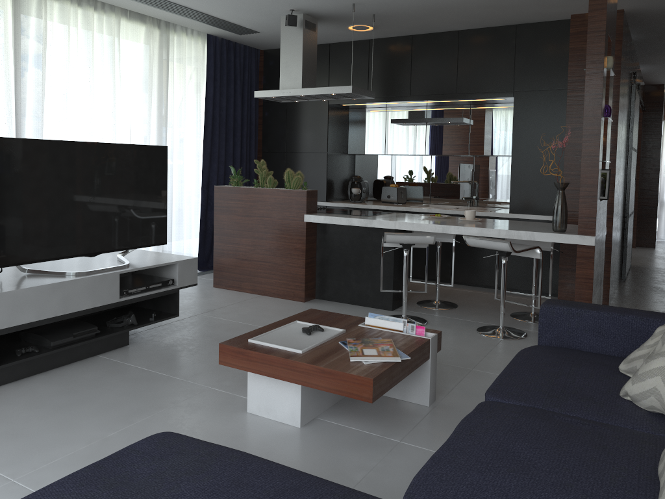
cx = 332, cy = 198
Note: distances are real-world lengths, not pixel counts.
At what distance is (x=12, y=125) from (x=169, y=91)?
1.68 m

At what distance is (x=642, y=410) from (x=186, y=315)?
324 centimetres

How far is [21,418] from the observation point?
2605 millimetres

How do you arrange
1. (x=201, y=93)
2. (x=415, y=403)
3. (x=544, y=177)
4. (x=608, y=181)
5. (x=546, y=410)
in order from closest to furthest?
1. (x=546, y=410)
2. (x=415, y=403)
3. (x=608, y=181)
4. (x=544, y=177)
5. (x=201, y=93)

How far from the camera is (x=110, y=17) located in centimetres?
513

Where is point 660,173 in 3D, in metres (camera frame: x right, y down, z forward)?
(5.77, -0.43, 10.09)

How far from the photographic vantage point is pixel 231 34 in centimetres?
615

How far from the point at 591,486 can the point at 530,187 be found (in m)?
4.11

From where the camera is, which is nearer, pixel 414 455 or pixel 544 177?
pixel 414 455

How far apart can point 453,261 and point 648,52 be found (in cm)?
392

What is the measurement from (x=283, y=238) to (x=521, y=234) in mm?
2027

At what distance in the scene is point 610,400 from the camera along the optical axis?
7.15ft

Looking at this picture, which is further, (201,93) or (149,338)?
(201,93)

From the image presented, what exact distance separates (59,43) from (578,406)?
4.61m

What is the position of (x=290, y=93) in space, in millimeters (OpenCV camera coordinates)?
(-379, -949, 5185)

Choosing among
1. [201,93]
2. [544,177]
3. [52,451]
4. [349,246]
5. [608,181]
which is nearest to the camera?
[52,451]

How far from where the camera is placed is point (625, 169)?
6032 mm

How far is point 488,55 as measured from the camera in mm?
5560

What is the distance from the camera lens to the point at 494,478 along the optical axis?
161 cm

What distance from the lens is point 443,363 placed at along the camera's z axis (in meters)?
3.47

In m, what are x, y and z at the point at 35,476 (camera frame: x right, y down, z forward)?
(-1.11, 1.03, 2.13)

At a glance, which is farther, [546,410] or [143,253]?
[143,253]

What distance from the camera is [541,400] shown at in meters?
2.19
